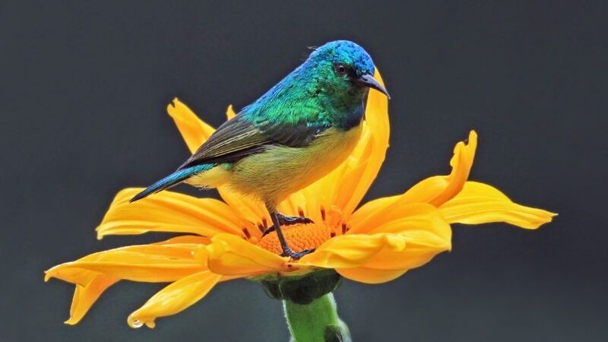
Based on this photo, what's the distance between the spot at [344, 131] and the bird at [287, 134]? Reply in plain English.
About 1.8 centimetres.
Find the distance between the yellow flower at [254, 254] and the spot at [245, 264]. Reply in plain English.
The distance is about 0.4 centimetres.
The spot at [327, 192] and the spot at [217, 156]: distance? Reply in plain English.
5.7 centimetres
